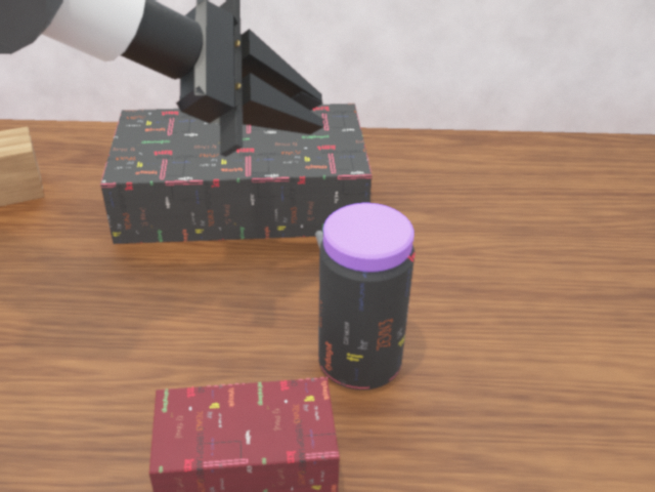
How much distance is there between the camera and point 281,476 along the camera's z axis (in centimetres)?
44.8

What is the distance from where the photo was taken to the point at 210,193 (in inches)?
27.18

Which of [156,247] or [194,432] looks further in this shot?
[156,247]

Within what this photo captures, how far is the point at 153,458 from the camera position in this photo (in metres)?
0.439

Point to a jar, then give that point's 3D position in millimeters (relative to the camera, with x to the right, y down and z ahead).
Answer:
(364, 294), at (26, 34, 511)

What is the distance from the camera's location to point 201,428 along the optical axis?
0.457m

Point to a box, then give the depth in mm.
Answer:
[237, 191], 692 mm

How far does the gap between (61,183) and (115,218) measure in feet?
0.462

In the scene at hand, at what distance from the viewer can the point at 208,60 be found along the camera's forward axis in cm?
46.9

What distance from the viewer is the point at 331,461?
1.459ft

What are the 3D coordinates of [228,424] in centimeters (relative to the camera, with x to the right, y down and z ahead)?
(-6.2, 11.3, 46.0)

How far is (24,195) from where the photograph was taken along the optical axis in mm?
768

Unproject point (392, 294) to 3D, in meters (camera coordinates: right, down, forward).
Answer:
(0.046, 0.034, 0.518)

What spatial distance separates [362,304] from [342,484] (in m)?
0.127

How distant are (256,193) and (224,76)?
22.7 centimetres

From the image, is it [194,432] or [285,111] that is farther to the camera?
[285,111]

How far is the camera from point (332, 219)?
52.5cm

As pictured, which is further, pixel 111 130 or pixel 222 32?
pixel 111 130

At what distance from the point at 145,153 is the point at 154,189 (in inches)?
2.10
